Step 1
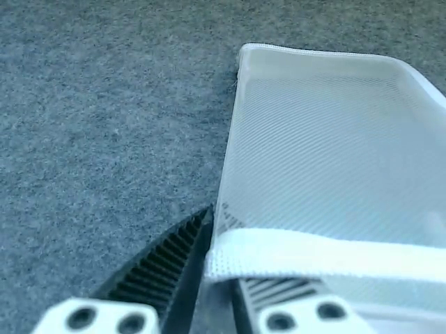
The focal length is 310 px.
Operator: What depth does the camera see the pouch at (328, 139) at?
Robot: ~21.4 cm.
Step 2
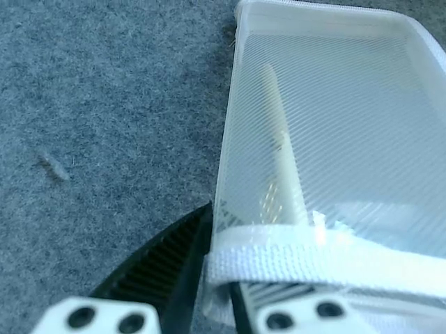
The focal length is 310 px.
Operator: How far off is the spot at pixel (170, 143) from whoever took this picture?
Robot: ~22.2 cm.
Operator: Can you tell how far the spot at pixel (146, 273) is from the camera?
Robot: ~9.4 cm.
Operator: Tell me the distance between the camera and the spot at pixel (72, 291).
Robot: ~19.6 cm.
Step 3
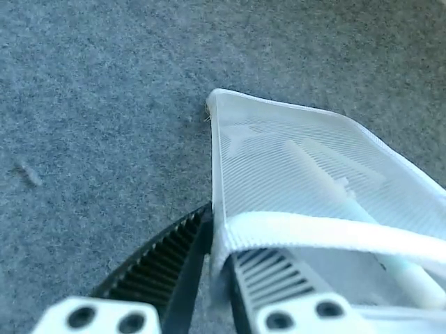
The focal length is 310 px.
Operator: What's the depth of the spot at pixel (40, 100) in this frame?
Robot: ~26.8 cm.
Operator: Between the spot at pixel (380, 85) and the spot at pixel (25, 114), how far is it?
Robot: ~33.9 cm.
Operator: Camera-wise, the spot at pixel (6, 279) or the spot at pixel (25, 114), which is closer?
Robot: The spot at pixel (6, 279).
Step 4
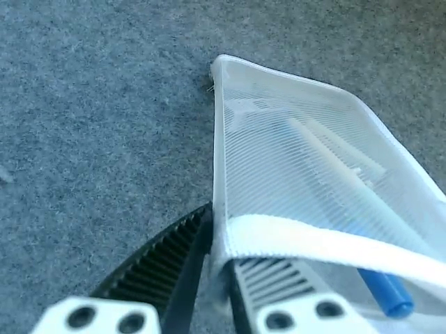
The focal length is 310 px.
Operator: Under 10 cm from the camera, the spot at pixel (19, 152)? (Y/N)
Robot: N.
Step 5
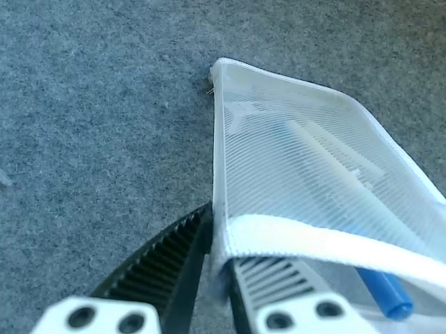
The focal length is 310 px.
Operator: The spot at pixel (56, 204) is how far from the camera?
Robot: ~23.2 cm.
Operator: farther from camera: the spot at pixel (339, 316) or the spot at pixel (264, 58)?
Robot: The spot at pixel (264, 58).
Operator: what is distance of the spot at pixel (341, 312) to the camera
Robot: ~7.5 cm.
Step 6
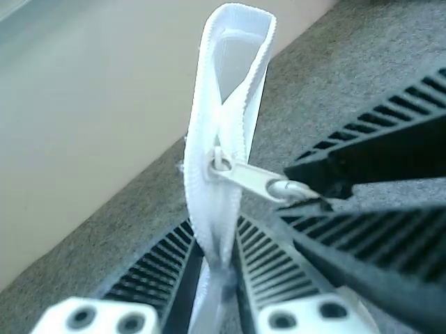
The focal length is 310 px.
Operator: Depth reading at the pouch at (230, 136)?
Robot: ~12.5 cm.
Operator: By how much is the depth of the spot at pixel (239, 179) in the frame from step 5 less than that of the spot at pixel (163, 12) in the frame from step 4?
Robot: 10.4 cm.
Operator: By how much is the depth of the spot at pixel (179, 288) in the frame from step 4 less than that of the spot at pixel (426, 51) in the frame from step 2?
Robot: 12.8 cm.
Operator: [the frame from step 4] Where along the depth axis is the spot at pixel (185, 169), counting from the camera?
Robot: ~25.4 cm.
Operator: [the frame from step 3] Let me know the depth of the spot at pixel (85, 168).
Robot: ~25.7 cm.
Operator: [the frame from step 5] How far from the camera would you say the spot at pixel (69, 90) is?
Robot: ~25.9 cm.
